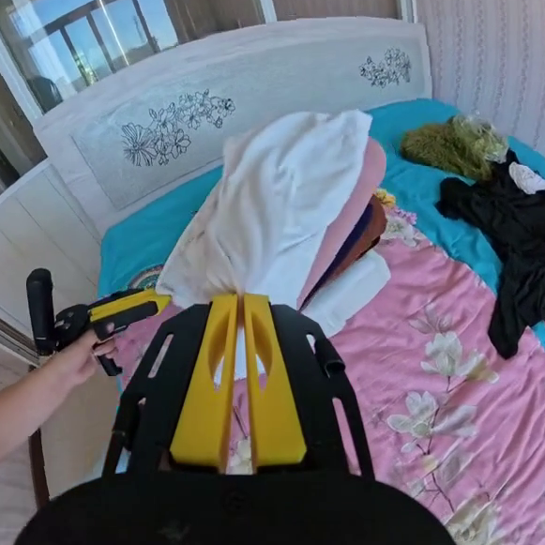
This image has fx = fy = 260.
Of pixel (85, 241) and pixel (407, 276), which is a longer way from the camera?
Pixel (85, 241)
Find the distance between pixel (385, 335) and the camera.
51 cm
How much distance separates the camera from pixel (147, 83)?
75 cm
